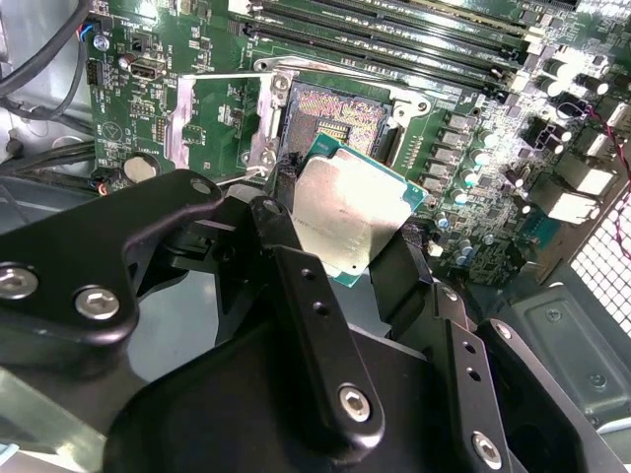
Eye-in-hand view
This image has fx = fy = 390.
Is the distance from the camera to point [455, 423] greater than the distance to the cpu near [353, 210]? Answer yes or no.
No.
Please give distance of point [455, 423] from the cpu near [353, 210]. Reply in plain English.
The distance from point [455, 423] to the cpu near [353, 210] is 8 centimeters.
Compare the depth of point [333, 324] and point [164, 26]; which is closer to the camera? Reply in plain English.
In the comparison between point [333, 324] and point [164, 26], the closer to the camera is point [333, 324].
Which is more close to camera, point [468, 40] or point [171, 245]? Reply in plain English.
Between point [468, 40] and point [171, 245], the one that comes first in depth is point [171, 245].
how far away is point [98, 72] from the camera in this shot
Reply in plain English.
The z-distance from the camera to point [98, 72] is 22 centimeters.
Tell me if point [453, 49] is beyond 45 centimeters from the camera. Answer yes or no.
No.
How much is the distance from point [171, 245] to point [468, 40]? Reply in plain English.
The real-world distance between point [171, 245] and point [468, 40] is approximately 19 centimeters.
